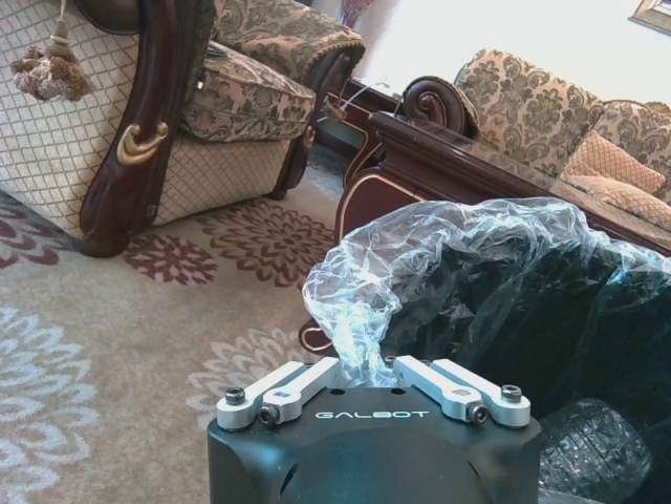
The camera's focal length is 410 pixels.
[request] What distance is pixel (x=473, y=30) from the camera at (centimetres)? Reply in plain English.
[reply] From where the picture was taken, pixel (x=473, y=30) is about 248.6 centimetres away.
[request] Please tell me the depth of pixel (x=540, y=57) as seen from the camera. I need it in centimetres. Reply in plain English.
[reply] The camera is separated from pixel (x=540, y=57) by 240.8 centimetres.
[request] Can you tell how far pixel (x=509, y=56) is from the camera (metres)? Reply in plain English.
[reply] Measured from the camera, pixel (x=509, y=56) is 2.232 metres away.
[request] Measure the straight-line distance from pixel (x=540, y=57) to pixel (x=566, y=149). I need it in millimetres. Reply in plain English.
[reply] From pixel (x=540, y=57) to pixel (x=566, y=149) it is 637 millimetres.
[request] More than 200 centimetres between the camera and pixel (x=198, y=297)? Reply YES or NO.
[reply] NO.
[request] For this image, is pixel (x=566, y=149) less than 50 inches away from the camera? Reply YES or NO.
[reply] NO.
